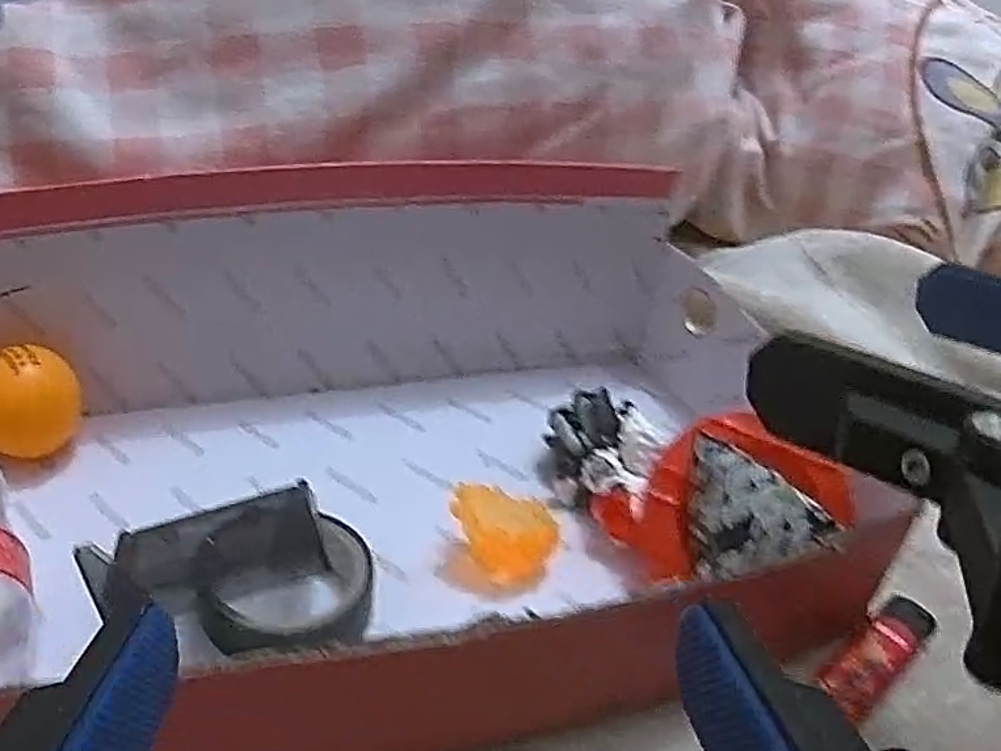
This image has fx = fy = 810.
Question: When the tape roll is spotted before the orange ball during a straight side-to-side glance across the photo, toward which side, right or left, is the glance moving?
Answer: left

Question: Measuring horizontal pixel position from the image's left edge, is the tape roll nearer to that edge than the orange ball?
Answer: no

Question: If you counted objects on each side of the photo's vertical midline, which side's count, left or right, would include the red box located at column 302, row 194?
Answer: left

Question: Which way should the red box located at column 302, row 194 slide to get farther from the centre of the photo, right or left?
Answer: left

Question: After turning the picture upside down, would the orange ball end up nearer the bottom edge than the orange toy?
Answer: yes

